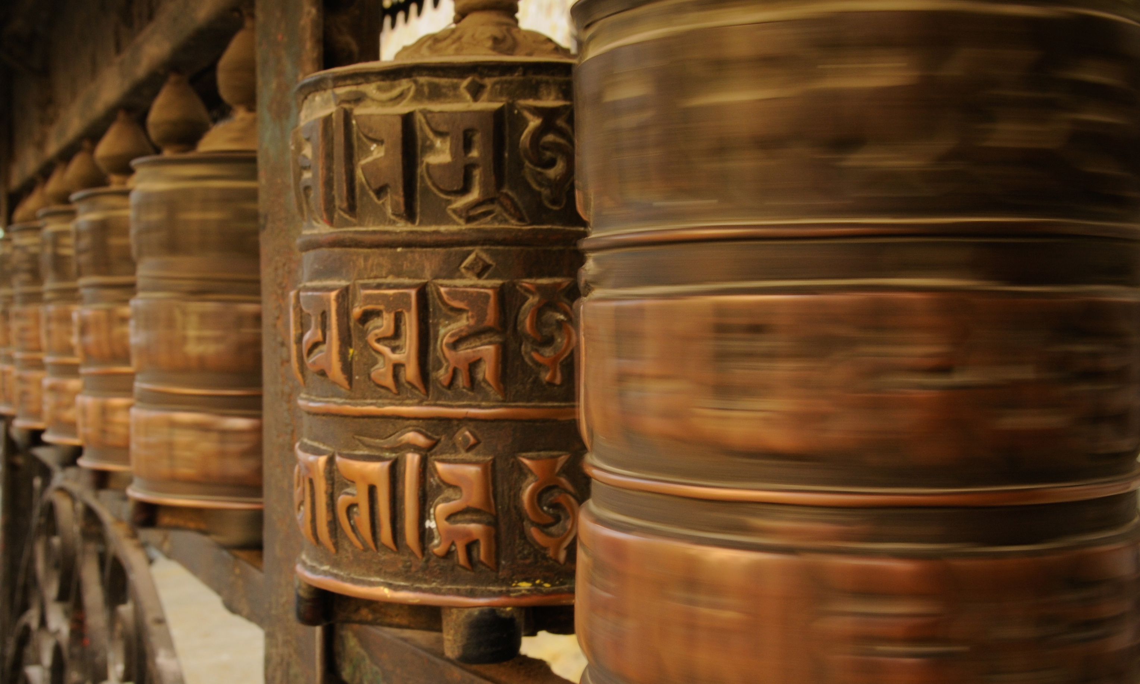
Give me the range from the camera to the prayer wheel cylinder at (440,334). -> 90.6 centimetres.
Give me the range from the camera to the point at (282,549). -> 116.8 centimetres.
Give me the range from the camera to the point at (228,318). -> 124.9 centimetres.
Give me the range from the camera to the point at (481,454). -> 90.8 centimetres.
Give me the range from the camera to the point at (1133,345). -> 67.2 centimetres.
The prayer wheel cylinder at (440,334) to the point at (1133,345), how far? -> 36.9 centimetres.
